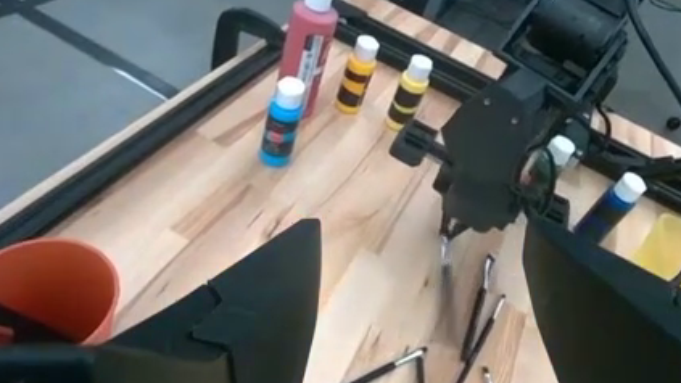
Q: Pulled directly away from the camera, would the orange cup lead the way ahead of the blue bottle @ <288, 100>?
A: no
Q: If the camera were level and pointing due south, would the orange cup be toward the east or west?
A: east
Q: A robot must accept the correct claim about distance to the camera. Which does it accept: the orange cup is nearer or the blue bottle @ <288, 100> is nearer?
A: the orange cup is nearer
Q: Hit the orange cup from its right side, as seen in the image: would it move toward the picture's middle?
A: no
